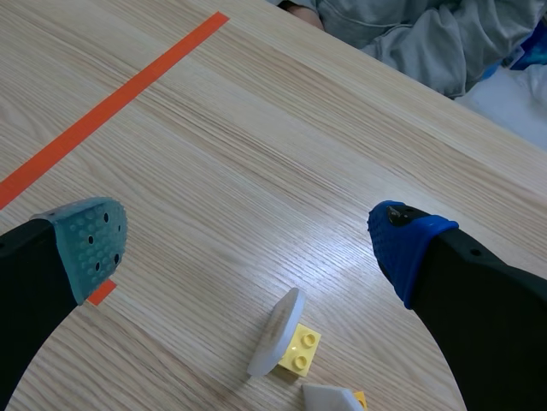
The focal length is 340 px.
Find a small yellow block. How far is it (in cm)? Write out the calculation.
Position in the image: (297, 359)
Endpoints: (291, 371), (312, 329)
Apparent size = √((312 - 291)² + (371 - 329)²) = 47 px
True size ≈ 3.1 cm
Depth = focal length · true size / apparent size = 340 · 3.1 / 47 = 22.4 cm
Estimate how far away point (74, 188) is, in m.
0.285
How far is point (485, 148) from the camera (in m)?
0.387
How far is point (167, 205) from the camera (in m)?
0.293
